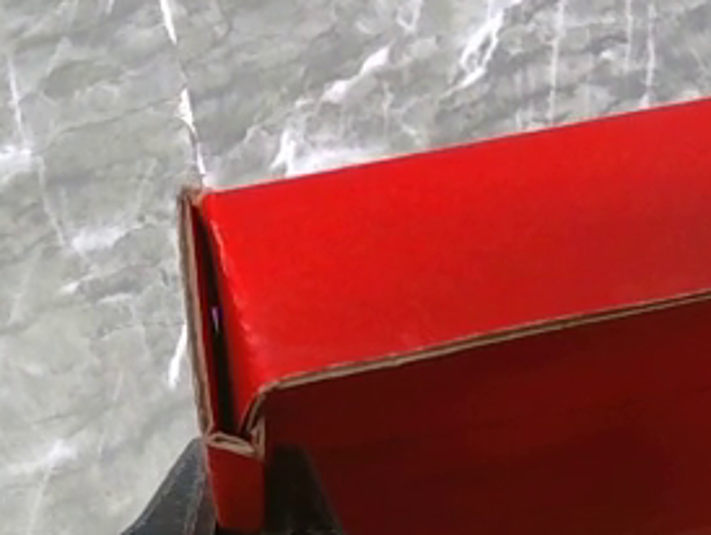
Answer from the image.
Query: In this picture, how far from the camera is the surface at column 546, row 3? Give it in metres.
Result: Roughly 0.227 m
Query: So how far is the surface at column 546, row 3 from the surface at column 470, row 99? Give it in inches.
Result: Roughly 1.2 in
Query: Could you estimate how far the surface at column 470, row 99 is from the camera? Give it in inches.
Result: Roughly 8.4 in
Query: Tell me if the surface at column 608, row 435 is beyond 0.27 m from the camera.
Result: No
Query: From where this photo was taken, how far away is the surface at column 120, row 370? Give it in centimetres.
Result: Roughly 18.6 cm
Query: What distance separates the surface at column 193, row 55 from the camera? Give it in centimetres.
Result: Roughly 22.3 cm
